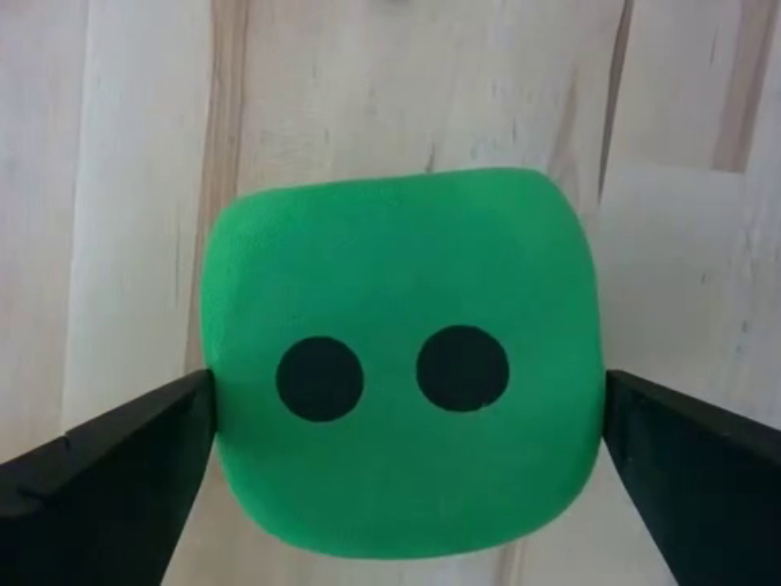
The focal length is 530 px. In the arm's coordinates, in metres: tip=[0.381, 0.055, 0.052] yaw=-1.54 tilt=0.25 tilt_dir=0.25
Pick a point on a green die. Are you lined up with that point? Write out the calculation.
Green die: at (402, 323)
Where the gripper would land: (411, 389)
Offset right in the picture ≈ -0.003 m
Offset up in the picture ≈ 0.015 m
Picture right, in the arm's axes = (cos(yaw), sin(yaw)) = (cos(-1.54), sin(-1.54)) = (0.031, -1.000)
Picture up, in the arm's axes = (-sin(yaw), cos(yaw)) = (1.000, 0.031)
Move = offset right × picture right + offset up × picture up = -0.003 × (0.031, -1.000) + 0.015 × (1.000, 0.031) = (0.015, 0.003) m
Target = tip + move = (0.381, 0.055) + (0.015, 0.003) = (0.396, 0.058) m
Distance to move = √(0.015² + 0.003²) = 0.015 m
Lined up (within 0.02 m)? 0.015 < 0.02, so yes
